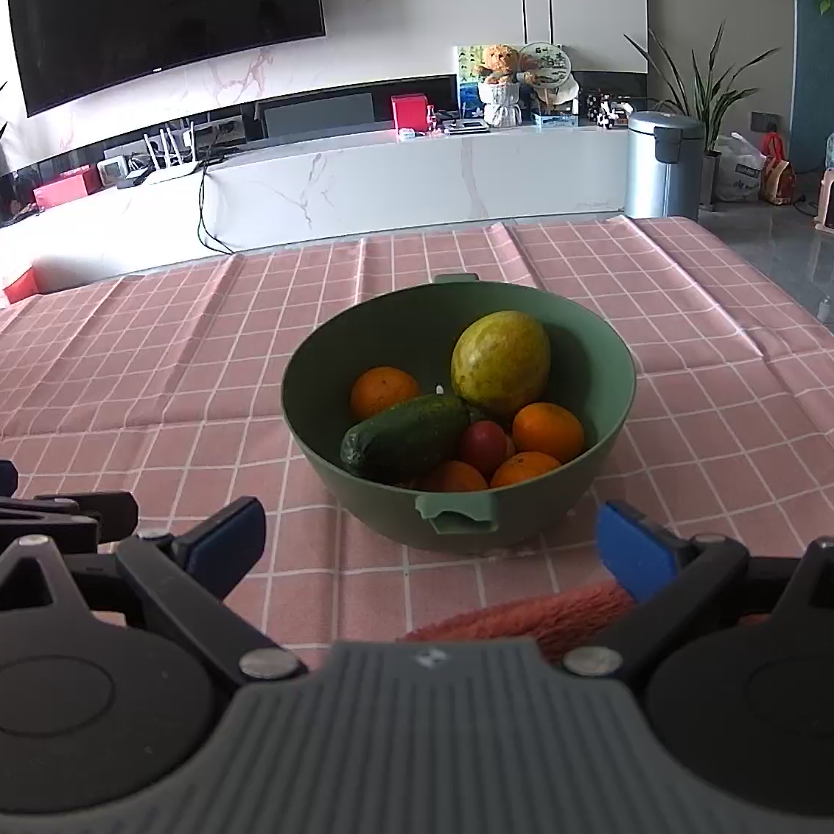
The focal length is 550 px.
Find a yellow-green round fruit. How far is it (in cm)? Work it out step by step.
Position in the image: (501, 353)
Opposite edges: (452, 353), (549, 372)
Apparent size = √((549 - 452)² + (372 - 353)²) = 99 px
Real size ≈ 6.0 cm
Depth = focal length · real size / apparent size = 550 · 6.0 / 99 = 33.3 cm
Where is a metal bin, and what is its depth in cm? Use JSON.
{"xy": [665, 164], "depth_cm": 143.0}
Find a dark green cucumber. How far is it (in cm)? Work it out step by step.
Position in the image: (405, 438)
Opposite edges: (392, 406), (421, 476)
Apparent size = √((421 - 392)² + (476 - 406)²) = 76 px
Real size ≈ 3.6 cm
Depth = focal length · real size / apparent size = 550 · 3.6 / 76 = 26.1 cm
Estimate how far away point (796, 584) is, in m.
0.067
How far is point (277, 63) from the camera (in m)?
1.666
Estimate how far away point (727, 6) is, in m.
1.628
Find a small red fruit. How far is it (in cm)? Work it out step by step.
Position in the image: (482, 446)
Opposite edges: (464, 432), (504, 460)
Apparent size = √((504 - 464)² + (460 - 432)²) = 49 px
Real size ≈ 2.7 cm
Depth = focal length · real size / apparent size = 550 · 2.7 / 49 = 30.3 cm
